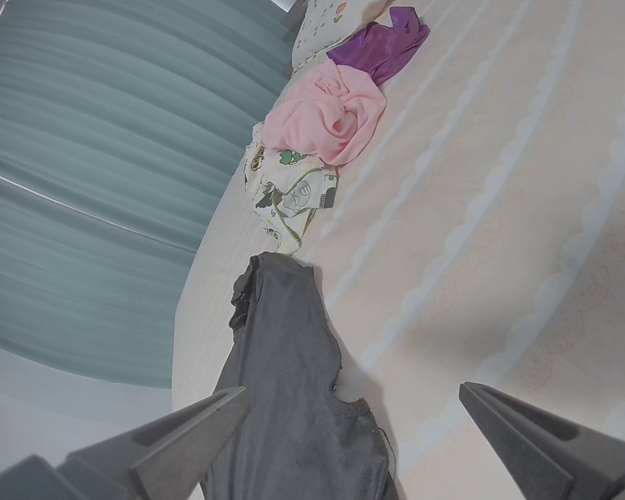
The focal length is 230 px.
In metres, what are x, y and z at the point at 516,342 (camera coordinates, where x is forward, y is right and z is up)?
(0.093, 0.115, -0.051)

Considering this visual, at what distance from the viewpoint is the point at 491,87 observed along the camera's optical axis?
0.529 ft

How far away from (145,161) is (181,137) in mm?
264

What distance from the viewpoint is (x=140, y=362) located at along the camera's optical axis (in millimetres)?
1798

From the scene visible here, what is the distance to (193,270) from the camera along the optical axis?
1183mm

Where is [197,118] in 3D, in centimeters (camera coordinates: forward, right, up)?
(128.4, -72.3, 80.8)

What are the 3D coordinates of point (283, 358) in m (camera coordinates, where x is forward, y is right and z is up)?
(0.257, -0.037, -0.127)

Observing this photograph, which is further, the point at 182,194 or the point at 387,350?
the point at 182,194

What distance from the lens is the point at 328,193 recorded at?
11.91 inches

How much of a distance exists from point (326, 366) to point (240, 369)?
21.6 cm

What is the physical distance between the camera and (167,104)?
1.175 meters

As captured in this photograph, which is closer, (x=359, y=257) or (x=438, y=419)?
(x=438, y=419)

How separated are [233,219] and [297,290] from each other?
54.9 cm

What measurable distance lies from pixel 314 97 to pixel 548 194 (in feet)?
0.965

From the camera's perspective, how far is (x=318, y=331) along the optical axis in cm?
21.8

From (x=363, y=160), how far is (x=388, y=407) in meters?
0.272

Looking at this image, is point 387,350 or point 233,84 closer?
point 387,350

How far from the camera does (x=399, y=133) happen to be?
0.811 ft

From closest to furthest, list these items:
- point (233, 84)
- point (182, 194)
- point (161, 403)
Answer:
1. point (233, 84)
2. point (182, 194)
3. point (161, 403)

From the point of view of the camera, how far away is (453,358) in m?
0.121

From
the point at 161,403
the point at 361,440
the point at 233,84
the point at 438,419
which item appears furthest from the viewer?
the point at 161,403

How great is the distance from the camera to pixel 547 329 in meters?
0.082

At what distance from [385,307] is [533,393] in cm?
12.3
